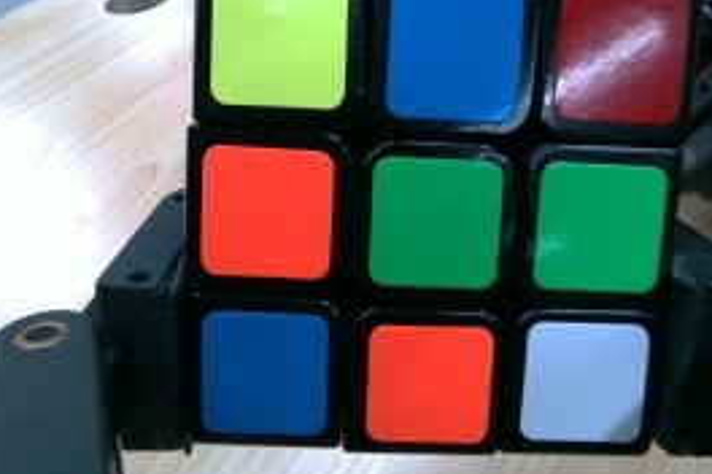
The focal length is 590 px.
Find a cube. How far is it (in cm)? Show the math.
Pixel: (430, 222)
Edges: (369, 220), (499, 225)
Size in pixels = √((499 − 369)² + (225 − 220)²) = 130 px
True size ≈ 1.7 cm
Distance = focal length × true size / size in pixels = 590 × 1.7 / 130 = 7.7 cm
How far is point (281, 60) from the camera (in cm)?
7.4
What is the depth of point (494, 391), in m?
0.078
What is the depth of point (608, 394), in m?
0.078
